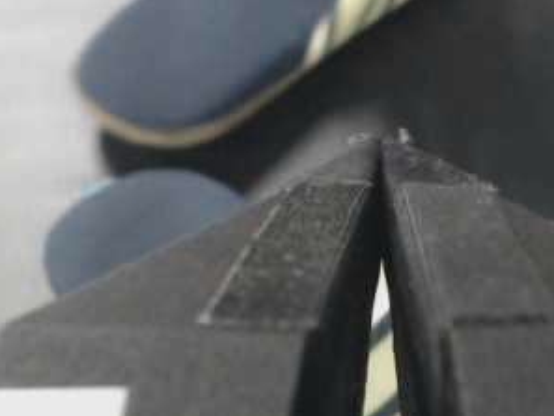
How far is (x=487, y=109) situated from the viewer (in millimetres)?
515

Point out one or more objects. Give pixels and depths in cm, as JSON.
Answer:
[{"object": "slippers", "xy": [215, 45], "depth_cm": 50.1}]

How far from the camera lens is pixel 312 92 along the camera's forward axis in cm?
52.5

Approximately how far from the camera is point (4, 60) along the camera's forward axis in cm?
54.7

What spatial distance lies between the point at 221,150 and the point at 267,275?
407 millimetres

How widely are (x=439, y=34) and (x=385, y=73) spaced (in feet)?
0.119

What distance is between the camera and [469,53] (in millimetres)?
539

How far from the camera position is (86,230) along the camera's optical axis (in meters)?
0.463

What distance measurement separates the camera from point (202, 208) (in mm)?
462

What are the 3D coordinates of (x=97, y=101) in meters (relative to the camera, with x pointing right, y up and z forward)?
(-0.071, 0.043, 0.489)

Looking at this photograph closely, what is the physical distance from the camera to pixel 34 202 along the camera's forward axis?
49.2 cm

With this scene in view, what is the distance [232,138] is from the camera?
51.0cm

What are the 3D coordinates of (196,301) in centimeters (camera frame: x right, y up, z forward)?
(-0.6, -0.7, 9.4)

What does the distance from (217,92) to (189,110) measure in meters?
0.014

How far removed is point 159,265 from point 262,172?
394 mm
